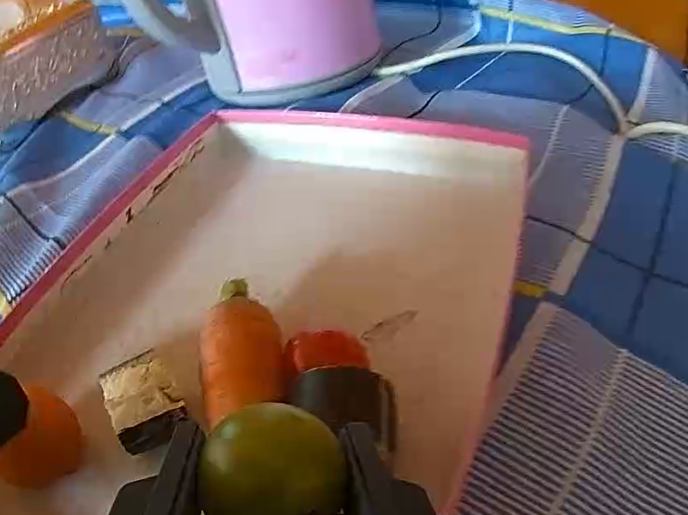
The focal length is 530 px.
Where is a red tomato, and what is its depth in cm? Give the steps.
Position in the image: (326, 351)
Endpoints: (289, 352), (366, 348)
Size in pixels = sqrt((366 - 289)**2 + (352 - 348)**2) = 77 px
Real size ~ 2.6 cm
Distance from the camera = focal length * real size / size in pixels = 530 * 2.6 / 77 = 17.9 cm
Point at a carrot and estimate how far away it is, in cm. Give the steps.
Position in the image: (242, 355)
Endpoints: (200, 355), (285, 350)
Size in pixels = sqrt((285 - 200)**2 + (355 - 350)**2) = 85 px
Real size ~ 2.9 cm
Distance from the camera = focal length * real size / size in pixels = 530 * 2.9 / 85 = 18.1 cm
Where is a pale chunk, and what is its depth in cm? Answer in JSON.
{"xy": [146, 398], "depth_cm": 16.9}
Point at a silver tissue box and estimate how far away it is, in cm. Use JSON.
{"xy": [34, 64], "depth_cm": 44.3}
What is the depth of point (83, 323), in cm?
23.7
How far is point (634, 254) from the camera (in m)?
0.209
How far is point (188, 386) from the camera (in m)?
0.204
